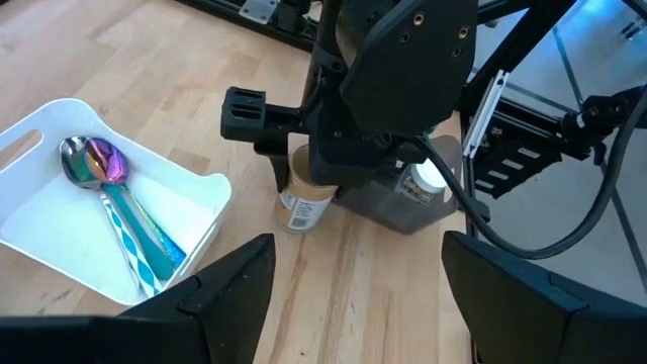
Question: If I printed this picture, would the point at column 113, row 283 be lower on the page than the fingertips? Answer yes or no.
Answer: yes

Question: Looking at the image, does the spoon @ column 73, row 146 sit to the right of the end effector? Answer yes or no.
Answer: no

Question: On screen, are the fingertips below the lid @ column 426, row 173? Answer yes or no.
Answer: yes

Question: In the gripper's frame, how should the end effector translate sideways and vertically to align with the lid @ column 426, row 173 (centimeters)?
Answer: right 10.0 / down 5.6

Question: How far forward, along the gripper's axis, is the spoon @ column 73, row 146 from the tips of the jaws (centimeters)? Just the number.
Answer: 22.8

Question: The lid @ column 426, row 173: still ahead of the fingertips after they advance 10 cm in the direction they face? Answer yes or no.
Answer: yes

